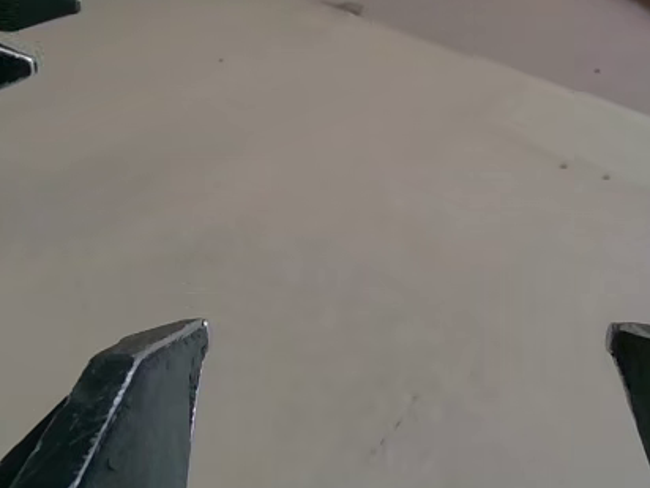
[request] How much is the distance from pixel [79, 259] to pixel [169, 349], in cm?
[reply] It's about 18.7cm.
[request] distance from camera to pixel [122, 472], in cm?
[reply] Depth: 6.9cm.
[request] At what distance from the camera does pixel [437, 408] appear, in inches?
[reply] 6.8in or so.
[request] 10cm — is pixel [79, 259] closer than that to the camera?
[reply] No
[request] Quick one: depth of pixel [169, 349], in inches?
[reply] 3.4in or so.
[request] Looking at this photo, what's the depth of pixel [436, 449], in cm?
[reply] Approximately 16.3cm.
